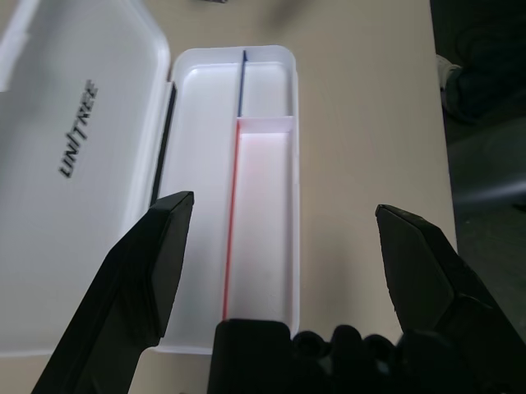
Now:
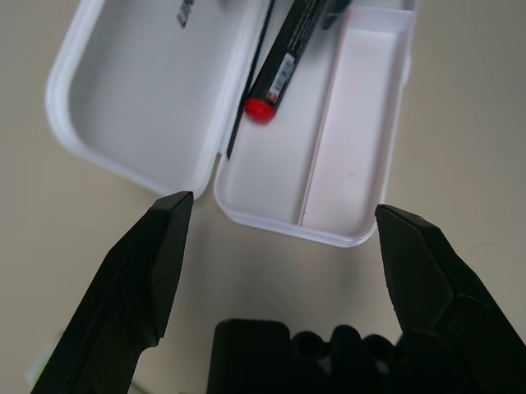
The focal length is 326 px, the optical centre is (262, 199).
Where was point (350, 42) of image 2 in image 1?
[246, 146]
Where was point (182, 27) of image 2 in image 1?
[67, 177]
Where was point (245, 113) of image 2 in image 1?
hidden
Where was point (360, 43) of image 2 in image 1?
[255, 146]
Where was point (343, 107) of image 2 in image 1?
[249, 208]
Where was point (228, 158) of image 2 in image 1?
hidden
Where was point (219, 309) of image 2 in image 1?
out of view
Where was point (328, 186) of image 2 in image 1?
[246, 289]
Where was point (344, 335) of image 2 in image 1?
on the gripper
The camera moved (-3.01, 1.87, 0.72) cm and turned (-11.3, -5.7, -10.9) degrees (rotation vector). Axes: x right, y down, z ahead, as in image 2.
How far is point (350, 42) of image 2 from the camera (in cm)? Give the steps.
Same point in image 1: (246, 146)
Lens distortion: small
Without the rotation = (246, 146) rotated by (11.3, 5.7, 10.9) degrees = (296, 78)
Parallax in x = 296 - 350 = -54 px
Pixels from centre = 296 - 262 = 34 px
Depth = (focal length * move right - pixels from centre * move ahead) / parallax = (326 * (-3.01) - 34 * 0.72) / (-54) = (-981.26 - 24.48) / (-54) = -1005.74 / (-54) = 18.6 cm
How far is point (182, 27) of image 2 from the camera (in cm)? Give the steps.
Same point in image 1: (67, 177)
Lens distortion: small
Without the rotation = (67, 177) rotated by (11.3, 5.7, 10.9) degrees = (115, 80)
Parallax in x = 115 - 182 = -67 px
Pixels from centre = 115 - 262 = -147 px
Depth = (focal length * move right - pixels from centre * move ahead) / parallax = (326 * (-3.01) - (-147) * 0.72) / (-67) = (-981.26 - (-105.84)) / (-67) = -875.42 / (-67) = 13.1 cm
